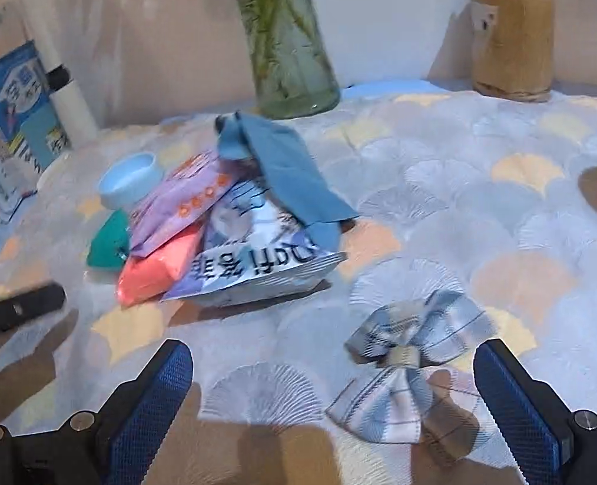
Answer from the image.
What's the depth of the surface at (592,22) in this frame?

Roughly 27.4 cm

Estimate the distance that separates the surface at (592,22) and the surface at (36,127).

Roughly 79.0 cm

What distance separates the surface at (225,30) from the camera?

Roughly 39.2 cm

What is the Euclidean distance between the surface at (444,466) and the surface at (225,30)?

Roughly 47.4 cm

